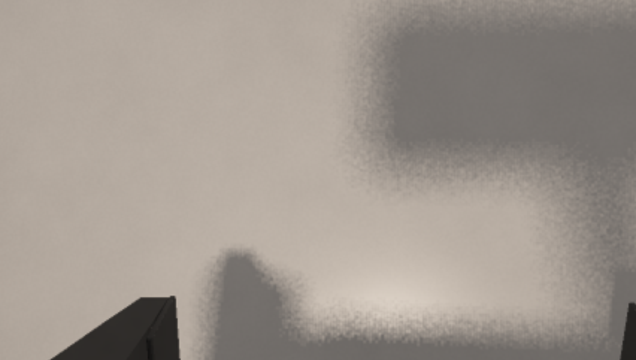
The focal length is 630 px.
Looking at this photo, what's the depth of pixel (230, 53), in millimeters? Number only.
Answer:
169
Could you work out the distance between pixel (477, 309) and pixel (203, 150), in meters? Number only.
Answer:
0.080
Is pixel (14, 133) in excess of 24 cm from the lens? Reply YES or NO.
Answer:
NO
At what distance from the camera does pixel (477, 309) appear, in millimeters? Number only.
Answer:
149
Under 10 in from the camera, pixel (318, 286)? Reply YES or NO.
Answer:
YES
